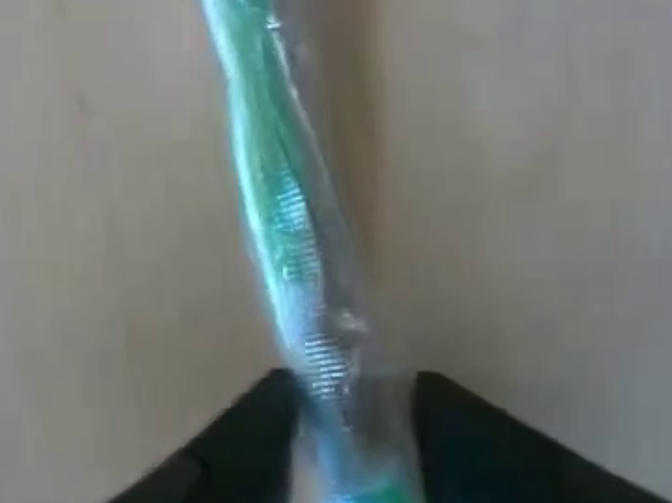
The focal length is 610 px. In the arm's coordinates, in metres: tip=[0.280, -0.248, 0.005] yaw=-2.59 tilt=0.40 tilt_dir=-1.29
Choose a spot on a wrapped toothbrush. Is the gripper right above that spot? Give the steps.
Wrapped toothbrush: pixel (291, 278)
Spot straight below the gripper: (350, 406)
Offset right in the picture ≈ -0.013 m
Offset up in the picture ≈ 0.023 m
Picture right, in the arm's axes = (cos(yaw), sin(yaw)) = (cos(-2.59), sin(-2.59)) = (-0.852, -0.524)
Picture up, in the arm's axes = (-sin(yaw), cos(yaw)) = (0.524, -0.852)
Move = offset right × picture right + offset up × picture up = -0.013 × (-0.852, -0.524) + 0.023 × (0.524, -0.852) = (0.023, -0.013) m
Goal = tip + move = (0.280, -0.248) + (0.023, -0.013) = (0.303, -0.261) m
Distance to move = √(0.023² + (-0.013)²) = 0.026 m
Lined up (within 0.02 m)? 0.026 ≥ 0.02, so no
